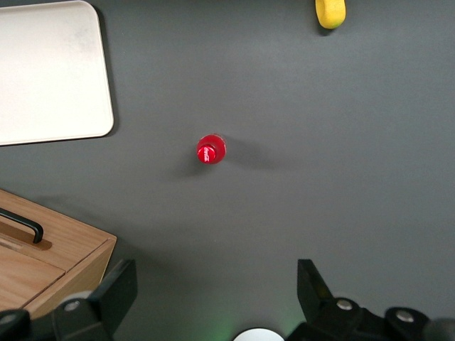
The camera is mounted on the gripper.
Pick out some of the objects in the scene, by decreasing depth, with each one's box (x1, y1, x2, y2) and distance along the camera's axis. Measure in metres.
1. white tray: [0, 1, 113, 145]; 0.578 m
2. wooden drawer cabinet: [0, 190, 116, 318]; 0.507 m
3. red bottle: [196, 134, 226, 164]; 0.412 m

